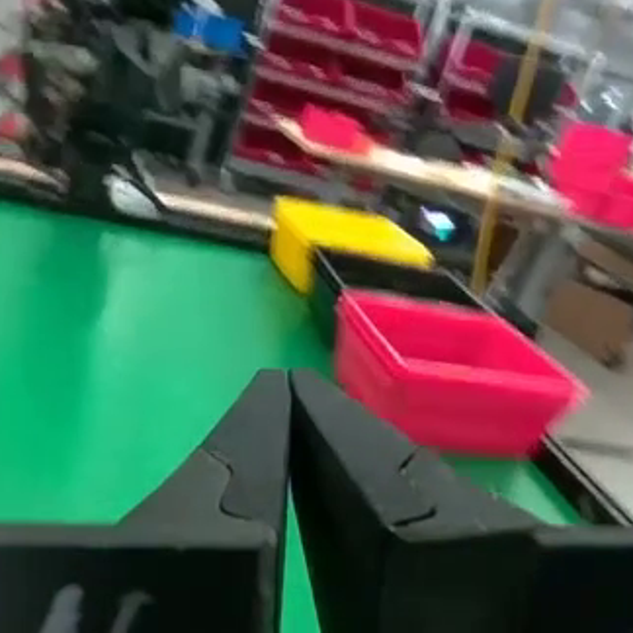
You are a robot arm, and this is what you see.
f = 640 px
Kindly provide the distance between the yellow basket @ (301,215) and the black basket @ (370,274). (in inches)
About 4.9 in.
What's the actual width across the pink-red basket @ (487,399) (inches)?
About 6.6 in.
